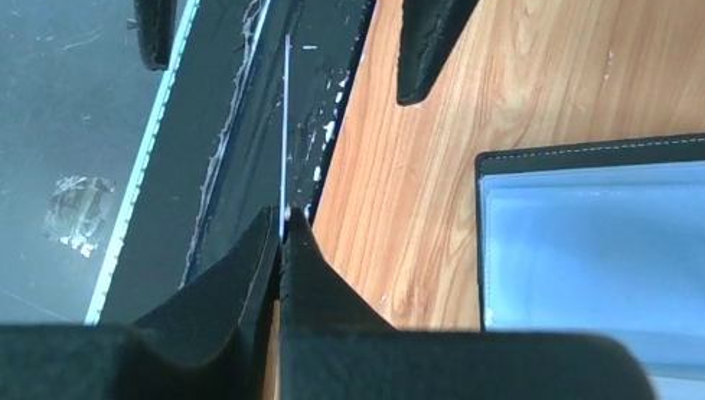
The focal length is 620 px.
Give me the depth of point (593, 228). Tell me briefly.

Roughly 248 millimeters from the viewpoint.

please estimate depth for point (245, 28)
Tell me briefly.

350 millimeters, roughly.

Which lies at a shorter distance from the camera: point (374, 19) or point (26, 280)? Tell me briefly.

Going with point (374, 19).

